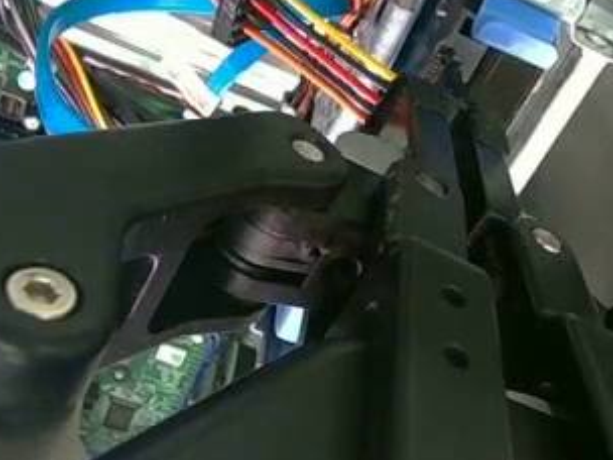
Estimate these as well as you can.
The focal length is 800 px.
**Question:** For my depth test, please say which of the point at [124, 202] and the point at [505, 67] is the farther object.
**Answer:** point at [505, 67]

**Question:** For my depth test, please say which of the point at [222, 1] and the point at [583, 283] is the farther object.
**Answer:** point at [222, 1]

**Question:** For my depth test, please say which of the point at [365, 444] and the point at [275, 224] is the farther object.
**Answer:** point at [275, 224]

